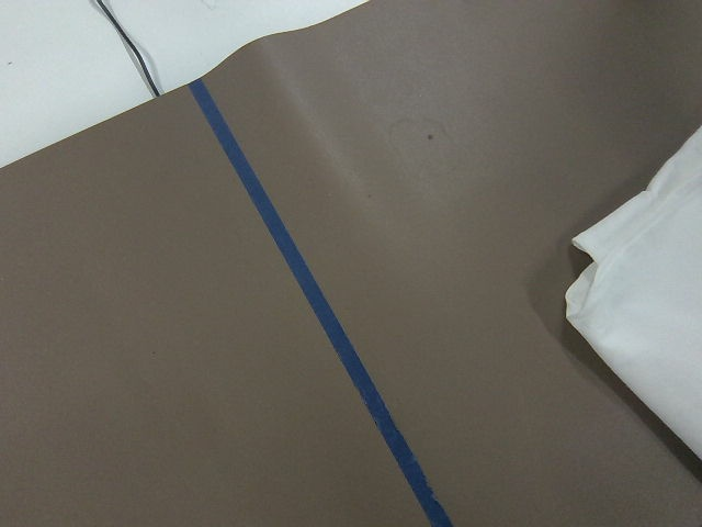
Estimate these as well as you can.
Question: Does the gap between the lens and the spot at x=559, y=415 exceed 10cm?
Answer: yes

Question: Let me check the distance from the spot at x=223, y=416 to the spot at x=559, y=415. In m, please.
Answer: 0.196m

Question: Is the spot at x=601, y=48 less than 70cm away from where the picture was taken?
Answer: yes

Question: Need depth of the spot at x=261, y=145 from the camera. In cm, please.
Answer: 34.2cm

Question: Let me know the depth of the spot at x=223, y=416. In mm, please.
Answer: 295mm

